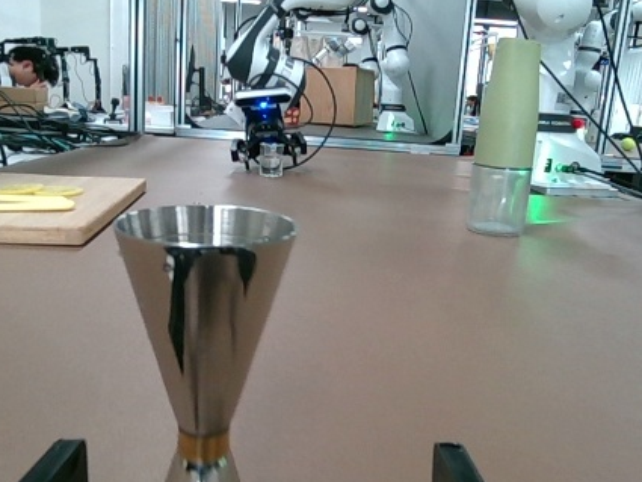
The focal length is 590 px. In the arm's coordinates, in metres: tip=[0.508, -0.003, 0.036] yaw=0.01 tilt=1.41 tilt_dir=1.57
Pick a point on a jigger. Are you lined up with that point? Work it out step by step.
Jigger: pixel (203, 390)
Where the gripper would land if lowered vertically: (262, 453)
Offset right in the picture ≈ -0.015 m
Offset up in the picture ≈ -0.012 m, ignoring height (the point only appears above the landing spot because of the viewpoint)
Picture right, in the arm's axes = (cos(yaw), sin(yaw)) = (cos(0.01), sin(0.01)) = (1.000, 0.010)
Picture up, in the arm's axes = (-sin(yaw), cos(yaw)) = (-0.010, 1.000)
Move = offset right · picture right + offset up · picture up = -0.015 · (1.000, 0.010) + (-0.012) · (-0.010, 1.000) = (-0.015, -0.012) m
Target = tip + move = (0.508, -0.003) + (-0.015, -0.012) = (0.493, -0.015) m
Length of the move = √((-0.015)² + (-0.012)²) = 0.019 m
Lined up (within 0.02 m)? 0.019 < 0.02, so yes
